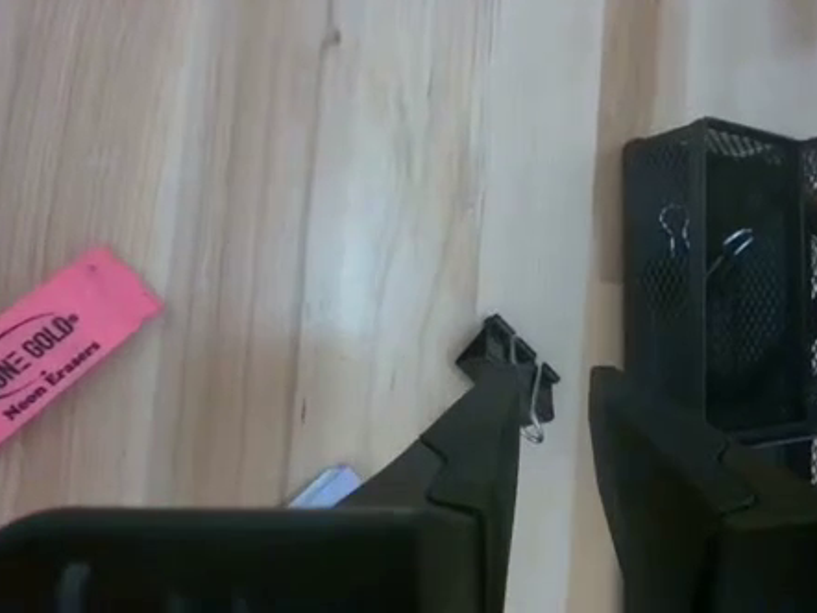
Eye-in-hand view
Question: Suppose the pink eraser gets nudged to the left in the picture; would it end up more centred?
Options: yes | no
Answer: no

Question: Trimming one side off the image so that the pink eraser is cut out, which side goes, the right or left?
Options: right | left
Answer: left

